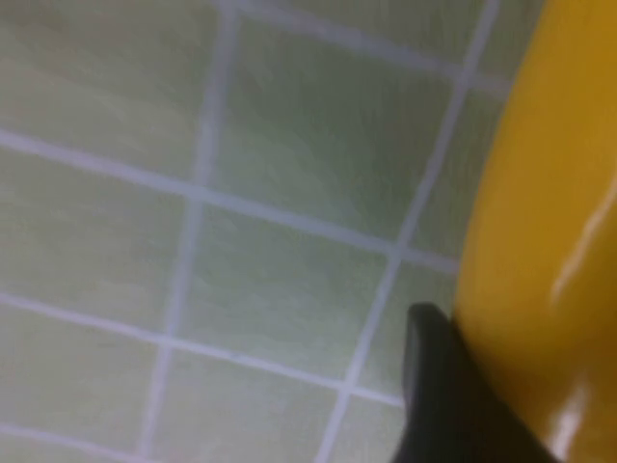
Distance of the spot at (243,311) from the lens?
16.0 cm from the camera.
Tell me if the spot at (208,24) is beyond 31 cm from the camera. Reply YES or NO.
NO
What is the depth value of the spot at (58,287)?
Around 15.9 cm.
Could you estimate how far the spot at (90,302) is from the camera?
I'd estimate 16.1 cm.
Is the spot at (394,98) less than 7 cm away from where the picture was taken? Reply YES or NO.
NO
